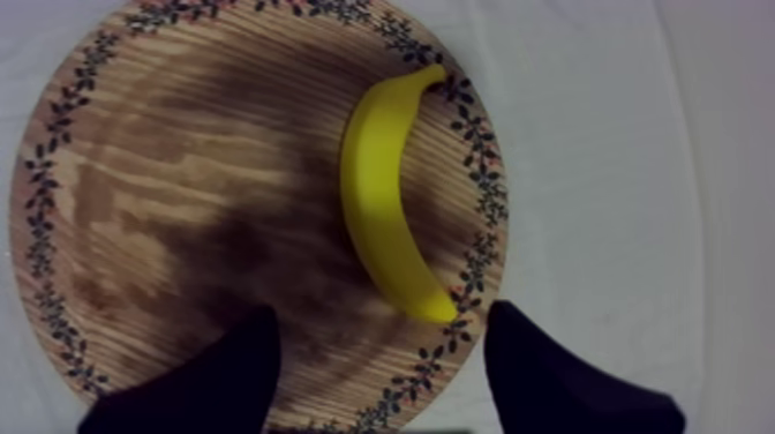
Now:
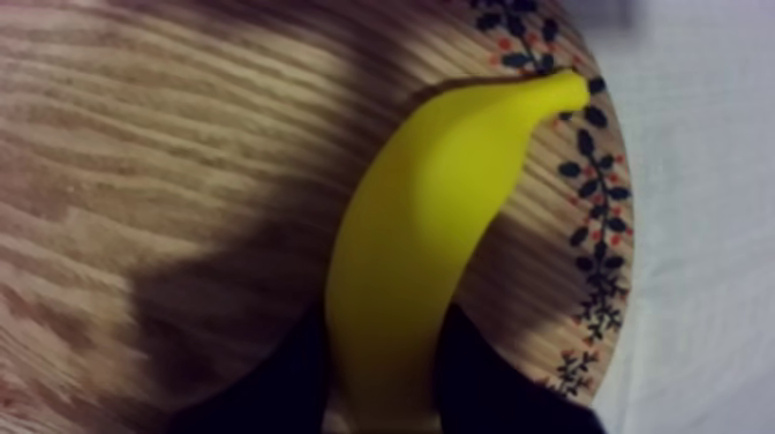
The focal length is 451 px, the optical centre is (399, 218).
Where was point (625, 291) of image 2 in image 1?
[504, 193]
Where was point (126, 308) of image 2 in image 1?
[216, 215]
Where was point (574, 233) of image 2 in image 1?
[465, 159]
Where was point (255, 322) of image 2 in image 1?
[295, 218]
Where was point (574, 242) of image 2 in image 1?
[466, 164]
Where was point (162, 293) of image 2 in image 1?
[240, 203]
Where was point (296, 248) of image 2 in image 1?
[319, 172]
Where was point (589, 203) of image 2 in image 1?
[471, 143]
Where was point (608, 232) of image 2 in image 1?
[485, 158]
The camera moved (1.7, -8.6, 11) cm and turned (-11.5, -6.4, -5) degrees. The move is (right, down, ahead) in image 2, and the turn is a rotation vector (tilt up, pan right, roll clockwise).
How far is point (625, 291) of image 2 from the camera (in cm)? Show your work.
Match in image 1: (504, 193)
Lens distortion: too large to triangulate
Depth ≈ 14.2 cm
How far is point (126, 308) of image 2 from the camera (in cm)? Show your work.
Match in image 1: (216, 215)
Lens distortion: too large to triangulate
Depth ≈ 12.5 cm
